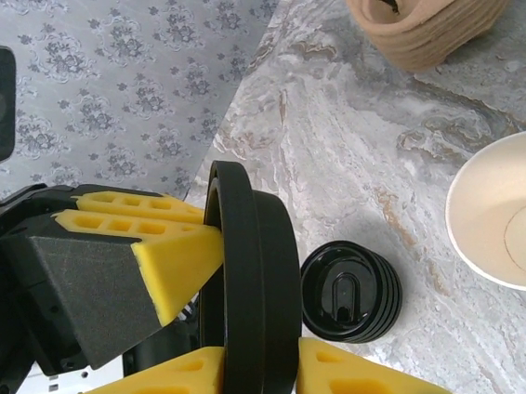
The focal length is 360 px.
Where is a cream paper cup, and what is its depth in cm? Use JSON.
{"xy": [497, 210], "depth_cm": 27.2}
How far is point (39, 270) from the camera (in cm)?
12.9
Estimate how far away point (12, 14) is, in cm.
43.0
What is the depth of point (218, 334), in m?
0.174
